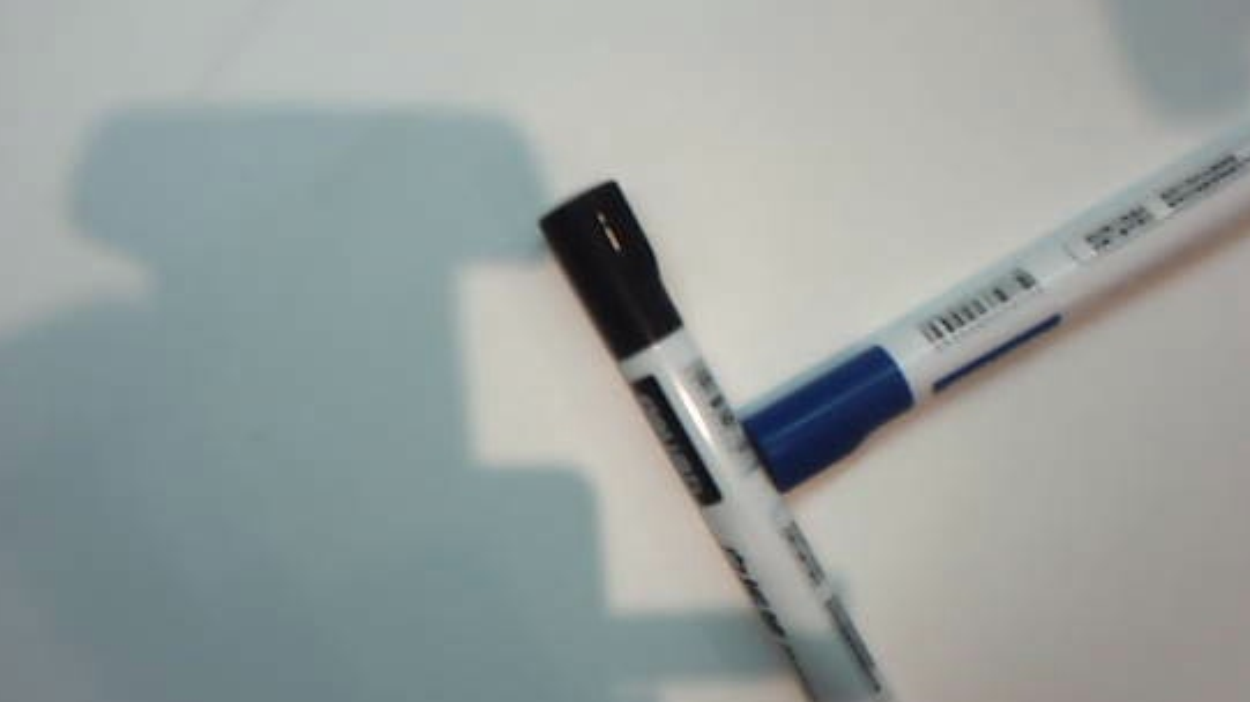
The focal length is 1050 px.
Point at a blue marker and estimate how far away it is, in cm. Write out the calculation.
Position in the image: (814, 421)
Edges: (1056, 229), (1097, 299)
Size in the image = sqrt((1097 - 1056)^2 + (299 - 229)^2) = 81 px
Real size: about 1.6 cm
Depth = focal length * real size / size in the image = 1050 * 1.6 / 81 = 20.7 cm
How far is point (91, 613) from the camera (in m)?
0.202
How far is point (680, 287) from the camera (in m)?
0.210
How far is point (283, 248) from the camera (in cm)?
20.2
